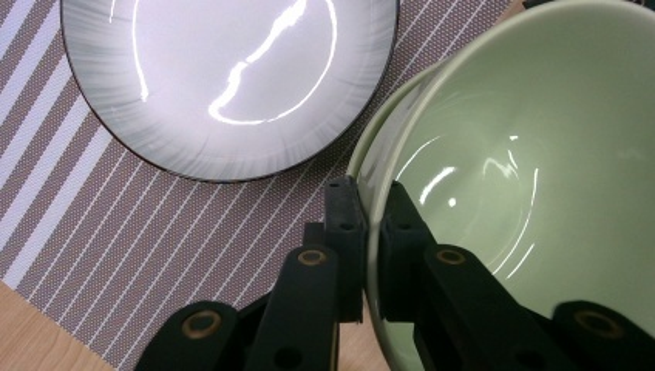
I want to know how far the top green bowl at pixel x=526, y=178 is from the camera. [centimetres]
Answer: The camera is 17 centimetres from the top green bowl at pixel x=526, y=178.
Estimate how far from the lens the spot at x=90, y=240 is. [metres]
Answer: Approximately 0.22 metres.
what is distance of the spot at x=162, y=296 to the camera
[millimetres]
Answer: Approximately 219 millimetres.
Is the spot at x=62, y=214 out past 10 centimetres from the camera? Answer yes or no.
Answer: yes
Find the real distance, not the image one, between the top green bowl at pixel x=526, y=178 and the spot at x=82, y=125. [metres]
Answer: About 0.27 metres apart.
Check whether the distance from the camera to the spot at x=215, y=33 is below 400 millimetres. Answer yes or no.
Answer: yes
